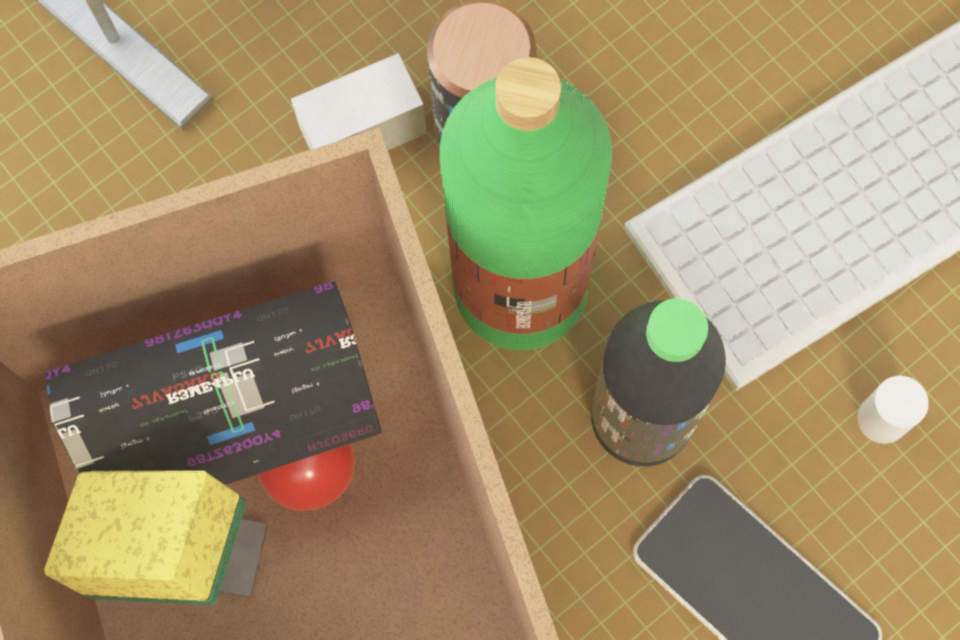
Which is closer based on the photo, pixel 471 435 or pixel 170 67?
pixel 471 435

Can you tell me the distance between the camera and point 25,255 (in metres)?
0.798

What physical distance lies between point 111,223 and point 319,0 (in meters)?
0.334

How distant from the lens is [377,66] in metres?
1.011

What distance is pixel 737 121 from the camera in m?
1.049

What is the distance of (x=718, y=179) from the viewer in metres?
1.023

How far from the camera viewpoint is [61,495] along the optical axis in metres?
0.969

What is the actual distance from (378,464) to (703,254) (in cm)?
24.9

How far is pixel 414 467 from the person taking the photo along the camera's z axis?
3.232 ft

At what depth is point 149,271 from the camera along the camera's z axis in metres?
0.871

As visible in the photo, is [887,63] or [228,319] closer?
[228,319]

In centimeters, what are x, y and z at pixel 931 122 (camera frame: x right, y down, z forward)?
(29.8, -13.0, 102.9)

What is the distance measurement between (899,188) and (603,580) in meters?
0.320

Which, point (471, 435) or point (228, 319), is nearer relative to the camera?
point (471, 435)

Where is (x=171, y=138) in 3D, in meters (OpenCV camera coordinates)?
(-0.208, -0.122, 1.052)

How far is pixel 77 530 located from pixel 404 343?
0.258m

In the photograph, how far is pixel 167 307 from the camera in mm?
935

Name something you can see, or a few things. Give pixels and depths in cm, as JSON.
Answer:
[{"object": "cylinder", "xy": [892, 409], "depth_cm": 94.4}, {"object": "bottle", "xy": [524, 203], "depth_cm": 77.0}]
